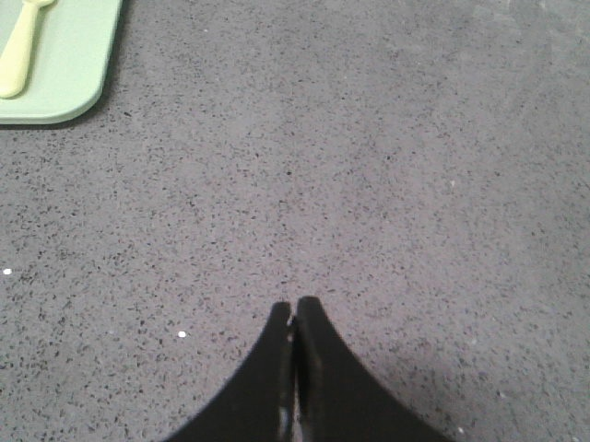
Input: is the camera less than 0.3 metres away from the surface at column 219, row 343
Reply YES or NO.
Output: YES
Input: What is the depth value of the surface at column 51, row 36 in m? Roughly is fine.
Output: 0.37
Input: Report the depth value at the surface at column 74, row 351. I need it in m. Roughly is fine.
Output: 0.23
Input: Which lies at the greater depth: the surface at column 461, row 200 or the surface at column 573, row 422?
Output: surface at column 461, row 200
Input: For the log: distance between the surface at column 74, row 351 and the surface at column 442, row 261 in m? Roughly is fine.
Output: 0.21
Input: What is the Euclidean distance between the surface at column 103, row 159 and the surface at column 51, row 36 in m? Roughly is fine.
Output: 0.14
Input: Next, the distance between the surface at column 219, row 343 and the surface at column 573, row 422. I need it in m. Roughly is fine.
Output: 0.19
